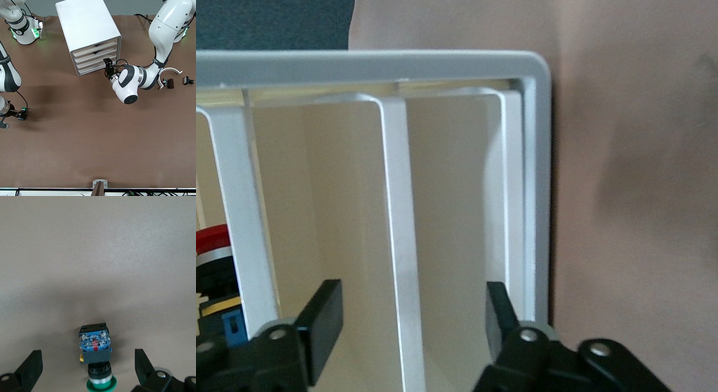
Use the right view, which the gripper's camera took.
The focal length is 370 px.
For this frame, decide whether the end effector is aligned with the red-capped button near (x=205, y=253) to within 2 inches. Reply YES or NO.
NO
Please report the distance between the fingertips and the bottom drawer near (x=456, y=215). Answer in inches.
3.4
How far is it, along the gripper's heading, from the fingertips to the red-capped button near (x=205, y=253)? Answer in inches.
0.9
